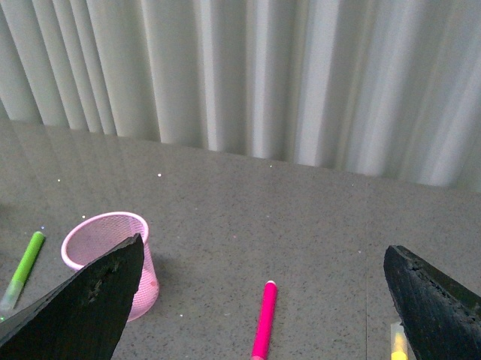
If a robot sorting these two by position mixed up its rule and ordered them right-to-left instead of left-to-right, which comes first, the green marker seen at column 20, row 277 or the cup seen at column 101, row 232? the cup
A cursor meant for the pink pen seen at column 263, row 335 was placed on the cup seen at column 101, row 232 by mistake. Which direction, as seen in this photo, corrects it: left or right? right
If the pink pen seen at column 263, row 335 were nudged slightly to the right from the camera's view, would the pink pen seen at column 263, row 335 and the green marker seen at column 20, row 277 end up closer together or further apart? further apart
